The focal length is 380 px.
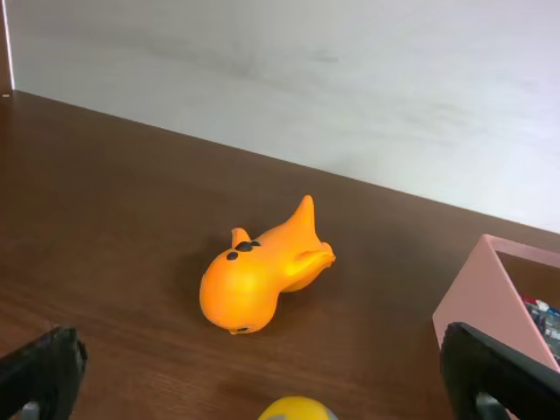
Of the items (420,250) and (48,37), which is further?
(48,37)

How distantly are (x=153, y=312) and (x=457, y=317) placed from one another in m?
0.259

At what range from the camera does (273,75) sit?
1.893 feet

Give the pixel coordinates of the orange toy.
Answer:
(263,271)

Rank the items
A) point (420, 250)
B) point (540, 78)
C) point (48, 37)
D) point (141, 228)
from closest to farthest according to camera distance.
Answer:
point (141, 228) < point (420, 250) < point (540, 78) < point (48, 37)

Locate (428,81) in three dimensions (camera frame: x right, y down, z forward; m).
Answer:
(0.213, -0.185, 0.549)

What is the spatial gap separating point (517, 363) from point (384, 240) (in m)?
0.420

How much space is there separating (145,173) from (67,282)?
215 mm

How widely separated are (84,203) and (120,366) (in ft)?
0.718

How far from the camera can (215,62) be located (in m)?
0.581

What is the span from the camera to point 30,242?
0.343m

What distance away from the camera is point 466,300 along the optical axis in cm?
32.3

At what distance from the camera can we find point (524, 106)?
54.6cm

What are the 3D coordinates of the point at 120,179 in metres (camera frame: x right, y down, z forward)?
(-0.202, -0.039, 0.472)

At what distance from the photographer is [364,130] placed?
0.594m

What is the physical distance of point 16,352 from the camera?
0.074 metres

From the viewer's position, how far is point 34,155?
0.476 metres

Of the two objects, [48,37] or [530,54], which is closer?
[530,54]

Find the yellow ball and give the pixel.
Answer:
(299, 410)
